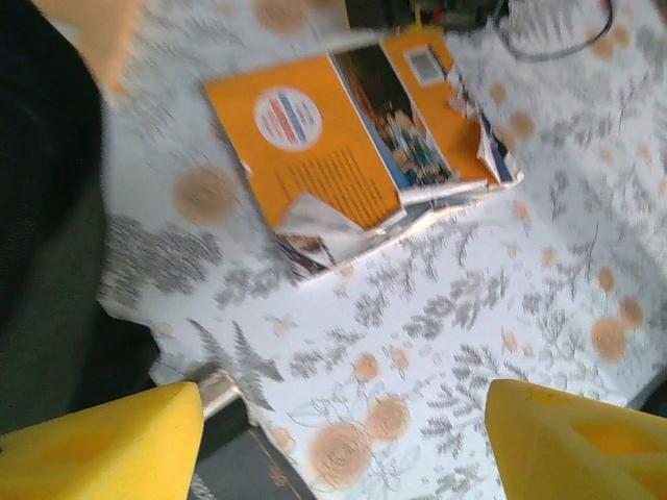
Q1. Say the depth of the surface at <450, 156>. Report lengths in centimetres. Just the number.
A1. 33.3

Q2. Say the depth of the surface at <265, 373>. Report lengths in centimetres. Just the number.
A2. 26.3

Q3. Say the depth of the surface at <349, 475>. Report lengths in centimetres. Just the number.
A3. 26.4

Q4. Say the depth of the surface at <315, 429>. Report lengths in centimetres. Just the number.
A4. 26.4

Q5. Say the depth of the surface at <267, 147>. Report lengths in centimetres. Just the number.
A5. 29.0

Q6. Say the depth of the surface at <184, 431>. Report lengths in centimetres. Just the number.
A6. 8.6

